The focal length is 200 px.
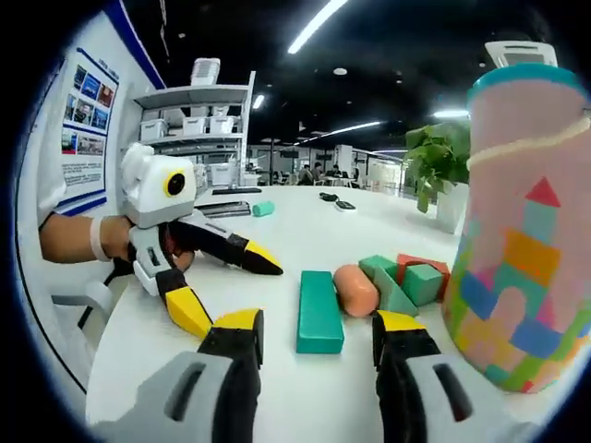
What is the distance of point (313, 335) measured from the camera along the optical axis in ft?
0.343

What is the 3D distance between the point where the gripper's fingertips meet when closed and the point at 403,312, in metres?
0.064

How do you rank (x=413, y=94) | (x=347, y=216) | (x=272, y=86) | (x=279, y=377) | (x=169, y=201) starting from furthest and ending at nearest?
(x=272, y=86) > (x=413, y=94) > (x=347, y=216) > (x=169, y=201) > (x=279, y=377)

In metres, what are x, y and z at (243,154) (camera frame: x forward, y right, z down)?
(1.810, -0.702, -0.726)

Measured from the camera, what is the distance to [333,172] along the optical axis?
5.826m

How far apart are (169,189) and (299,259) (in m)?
0.173

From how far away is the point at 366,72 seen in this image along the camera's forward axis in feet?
7.782

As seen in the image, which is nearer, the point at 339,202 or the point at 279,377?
the point at 279,377

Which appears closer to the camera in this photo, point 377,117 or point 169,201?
point 169,201

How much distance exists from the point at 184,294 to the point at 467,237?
213 millimetres

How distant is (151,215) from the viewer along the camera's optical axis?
134 mm

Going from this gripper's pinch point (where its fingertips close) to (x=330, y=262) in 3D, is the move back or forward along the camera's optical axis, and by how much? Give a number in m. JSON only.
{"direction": "forward", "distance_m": 0.114}

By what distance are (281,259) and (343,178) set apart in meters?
5.955

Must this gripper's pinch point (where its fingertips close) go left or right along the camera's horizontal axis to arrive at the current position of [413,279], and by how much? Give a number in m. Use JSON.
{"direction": "right", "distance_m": 0.081}

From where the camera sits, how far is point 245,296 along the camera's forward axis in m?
0.162

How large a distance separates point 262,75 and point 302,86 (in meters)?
0.833

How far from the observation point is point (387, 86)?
105.76 inches

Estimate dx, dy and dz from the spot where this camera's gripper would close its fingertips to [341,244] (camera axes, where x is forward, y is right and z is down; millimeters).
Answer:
(180, 36, -25)

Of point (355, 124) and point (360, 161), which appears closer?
point (355, 124)

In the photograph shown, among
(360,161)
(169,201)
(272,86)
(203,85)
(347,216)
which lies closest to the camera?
(169,201)

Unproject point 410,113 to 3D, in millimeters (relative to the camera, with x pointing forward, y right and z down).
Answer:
(3621, 2333, -2644)

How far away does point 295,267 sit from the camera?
225 millimetres

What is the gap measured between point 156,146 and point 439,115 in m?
5.221

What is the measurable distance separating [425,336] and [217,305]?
0.504ft

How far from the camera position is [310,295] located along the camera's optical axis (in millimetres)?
147

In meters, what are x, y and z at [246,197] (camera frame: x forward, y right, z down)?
(0.782, -0.277, -0.116)

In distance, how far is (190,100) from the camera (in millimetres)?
1642
